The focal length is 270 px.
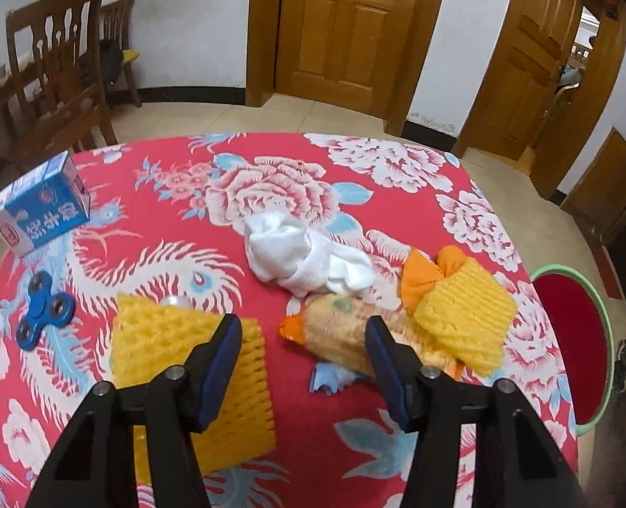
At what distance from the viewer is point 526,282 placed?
0.696ft

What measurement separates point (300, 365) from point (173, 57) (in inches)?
76.36

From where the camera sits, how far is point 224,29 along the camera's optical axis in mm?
1085

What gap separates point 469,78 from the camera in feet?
3.498

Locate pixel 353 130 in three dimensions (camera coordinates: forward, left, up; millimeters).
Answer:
(1444, -239, 722)

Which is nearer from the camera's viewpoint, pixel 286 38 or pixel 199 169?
pixel 199 169

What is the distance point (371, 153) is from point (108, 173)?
1.014ft

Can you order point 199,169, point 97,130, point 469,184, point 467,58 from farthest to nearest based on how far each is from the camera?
point 97,130 > point 467,58 > point 469,184 > point 199,169

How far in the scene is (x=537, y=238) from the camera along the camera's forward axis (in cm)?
115.6

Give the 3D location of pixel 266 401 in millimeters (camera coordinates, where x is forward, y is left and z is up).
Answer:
(122, 23, -76)

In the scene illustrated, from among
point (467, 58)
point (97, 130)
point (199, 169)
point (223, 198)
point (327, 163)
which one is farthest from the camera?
point (97, 130)

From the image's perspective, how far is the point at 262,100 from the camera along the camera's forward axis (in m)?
1.525

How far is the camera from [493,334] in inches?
4.81

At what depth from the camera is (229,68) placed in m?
1.304

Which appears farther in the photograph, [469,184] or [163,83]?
[163,83]

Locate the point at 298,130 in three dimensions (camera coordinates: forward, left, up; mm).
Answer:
(1373, 77, 682)

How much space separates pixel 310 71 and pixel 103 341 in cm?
184.8

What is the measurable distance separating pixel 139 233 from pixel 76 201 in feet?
0.253

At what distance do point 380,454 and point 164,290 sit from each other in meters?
0.176

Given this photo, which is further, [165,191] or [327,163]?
[327,163]

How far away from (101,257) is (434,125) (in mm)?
1695

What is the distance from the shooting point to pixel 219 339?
96 mm

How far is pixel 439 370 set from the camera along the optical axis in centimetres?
7.6
